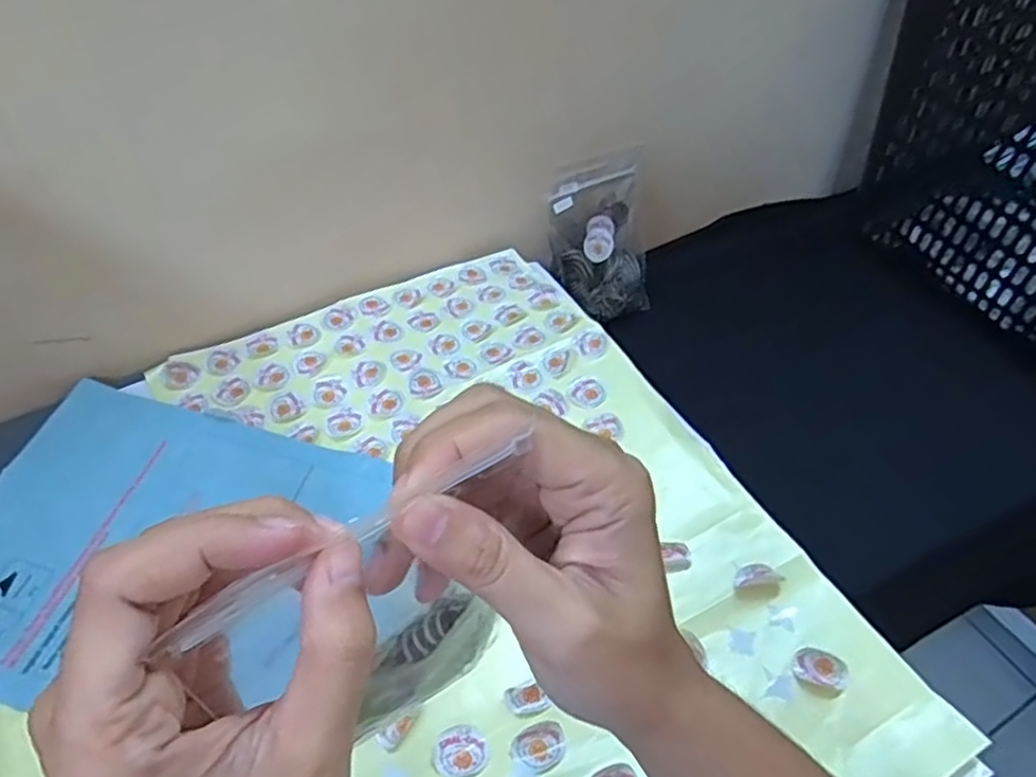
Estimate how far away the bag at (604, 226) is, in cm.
66.2
